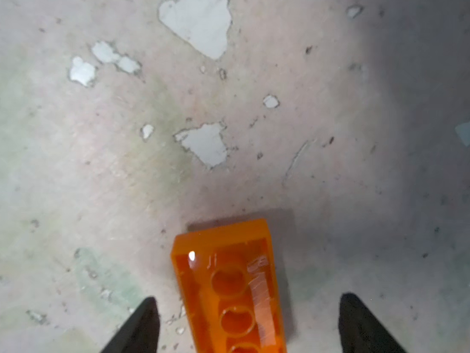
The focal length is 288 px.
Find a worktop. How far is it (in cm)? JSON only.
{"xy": [7, 144], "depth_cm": 8.9}
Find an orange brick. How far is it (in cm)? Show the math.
Pixel: (231, 308)
Opposite edges: (187, 317), (279, 302)
Size in the image = √((279 - 187)² + (317 - 302)²) = 93 px
Physical size ≈ 3.2 cm
Distance = focal length × physical size / size in the image = 288 × 3.2 / 93 = 9.9 cm
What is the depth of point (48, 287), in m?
0.104
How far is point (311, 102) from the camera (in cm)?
9.4
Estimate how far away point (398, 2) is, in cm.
8.8
